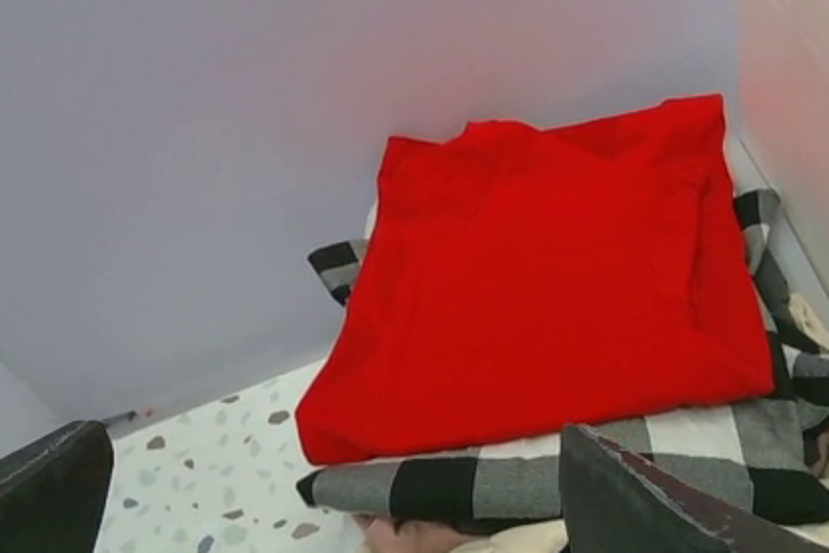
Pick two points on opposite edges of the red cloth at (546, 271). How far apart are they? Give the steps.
Physical size ≈ 23.7 cm
Edges: (346, 307), (741, 238)
Size in the image = √((741 − 346)² + (307 − 238)²) = 401 px
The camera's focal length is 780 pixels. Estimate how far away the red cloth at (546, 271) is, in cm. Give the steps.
Depth = focal length × physical size / size in the image = 780 × 23.7 / 401 = 46.1 cm
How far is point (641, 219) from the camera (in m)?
0.49
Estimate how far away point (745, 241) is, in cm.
43.8
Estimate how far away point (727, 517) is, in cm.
9.7
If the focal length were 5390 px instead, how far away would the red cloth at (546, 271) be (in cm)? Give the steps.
Depth = focal length × physical size / size in the image = 5390 × 23.7 / 401 = 318.6 cm
